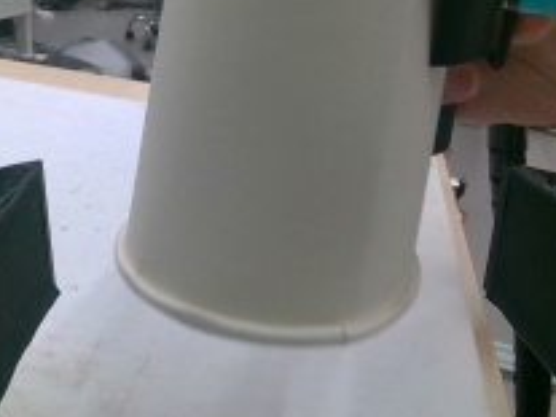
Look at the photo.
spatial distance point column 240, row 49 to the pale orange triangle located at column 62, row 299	not in frame
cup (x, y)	column 280, row 111
